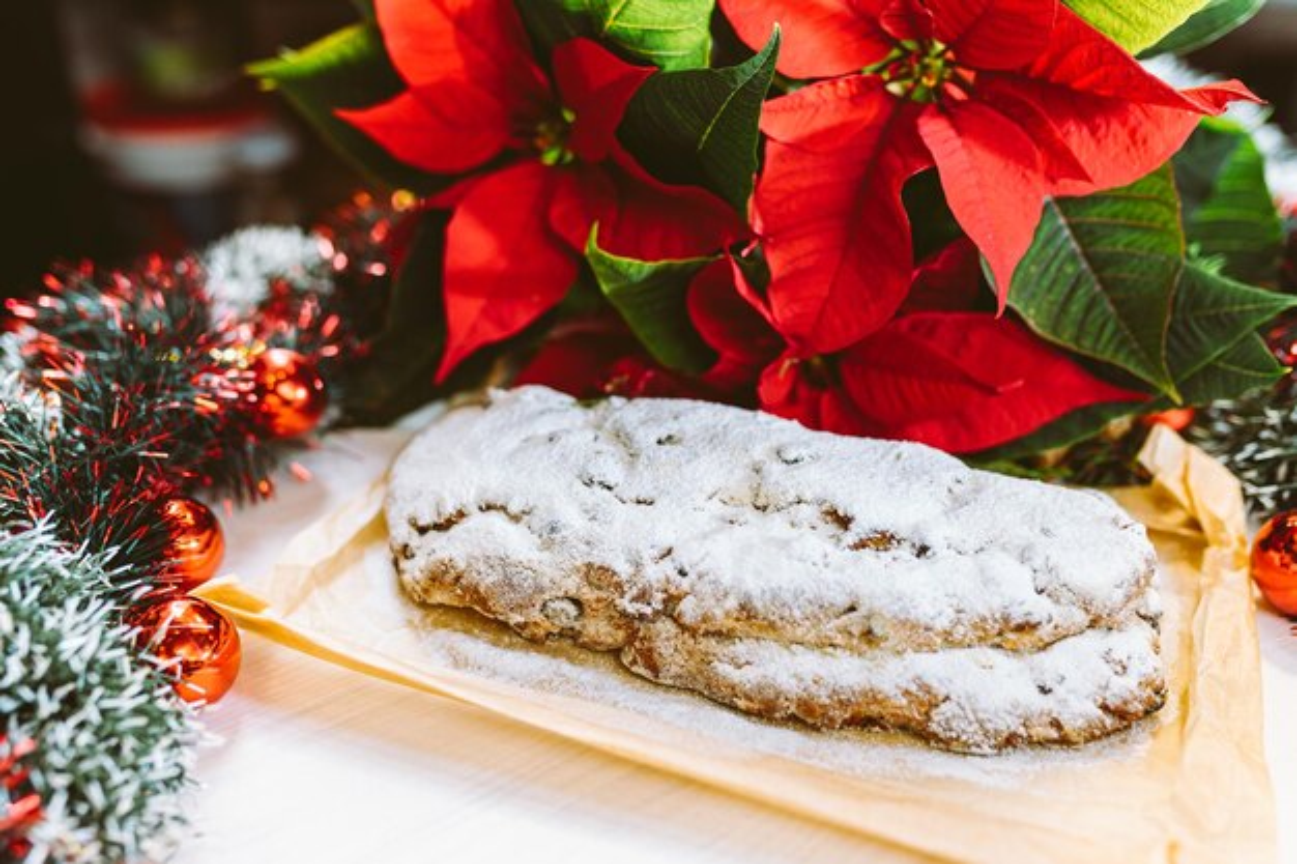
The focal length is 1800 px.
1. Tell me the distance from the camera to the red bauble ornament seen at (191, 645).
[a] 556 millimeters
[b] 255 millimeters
[a]
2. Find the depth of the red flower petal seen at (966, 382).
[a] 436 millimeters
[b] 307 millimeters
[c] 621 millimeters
[c]
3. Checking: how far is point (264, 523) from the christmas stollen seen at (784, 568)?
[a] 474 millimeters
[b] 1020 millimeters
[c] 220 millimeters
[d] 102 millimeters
[c]
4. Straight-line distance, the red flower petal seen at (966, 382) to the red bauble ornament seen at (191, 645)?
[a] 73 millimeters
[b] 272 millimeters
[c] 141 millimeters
[b]
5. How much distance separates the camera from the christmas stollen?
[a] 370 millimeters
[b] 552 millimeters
[b]
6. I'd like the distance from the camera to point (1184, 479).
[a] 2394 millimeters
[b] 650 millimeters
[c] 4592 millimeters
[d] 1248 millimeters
[b]
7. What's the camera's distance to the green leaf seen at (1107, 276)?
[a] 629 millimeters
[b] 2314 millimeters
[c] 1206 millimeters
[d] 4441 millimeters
[a]
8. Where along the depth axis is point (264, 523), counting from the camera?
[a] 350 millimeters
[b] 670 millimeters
[b]
